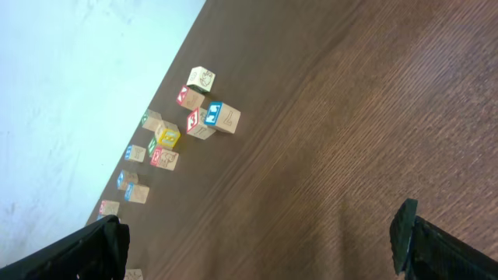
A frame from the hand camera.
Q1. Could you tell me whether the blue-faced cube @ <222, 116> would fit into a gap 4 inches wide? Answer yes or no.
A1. Yes.

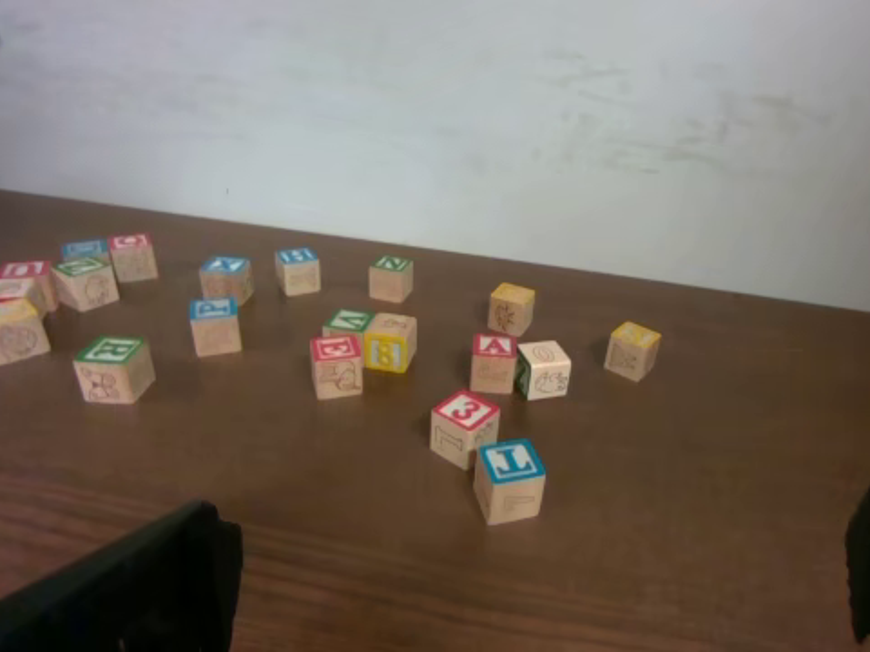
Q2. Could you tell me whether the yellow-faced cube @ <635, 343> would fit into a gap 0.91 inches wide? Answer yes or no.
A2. No.

